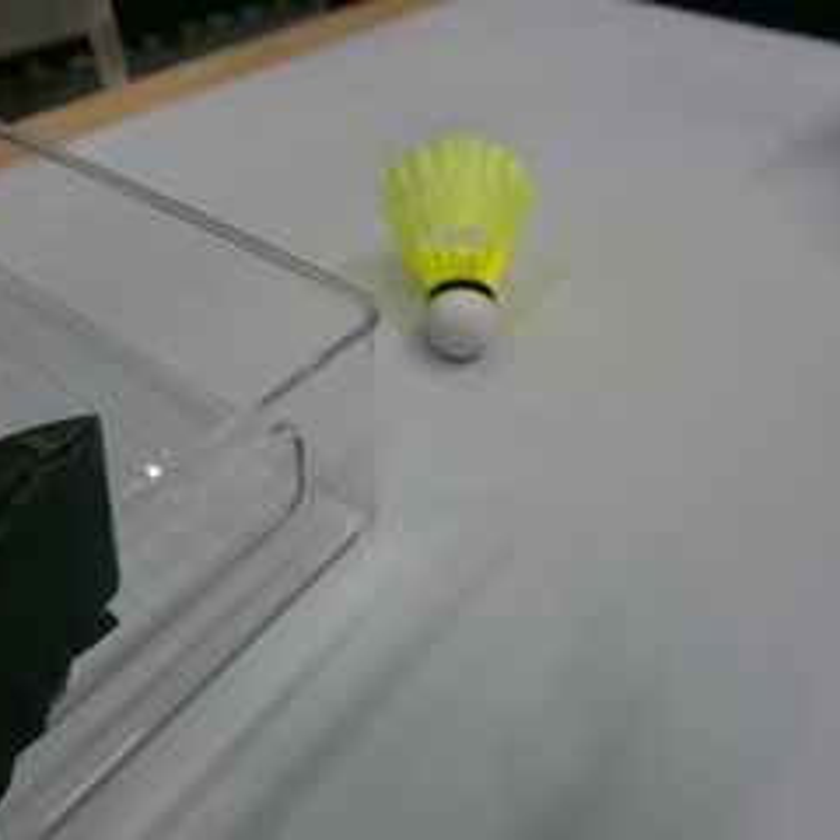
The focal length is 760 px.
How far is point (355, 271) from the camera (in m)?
0.334
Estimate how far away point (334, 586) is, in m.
0.220
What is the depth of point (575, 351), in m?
0.298
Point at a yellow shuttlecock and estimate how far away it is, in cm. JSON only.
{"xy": [456, 187], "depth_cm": 29.5}
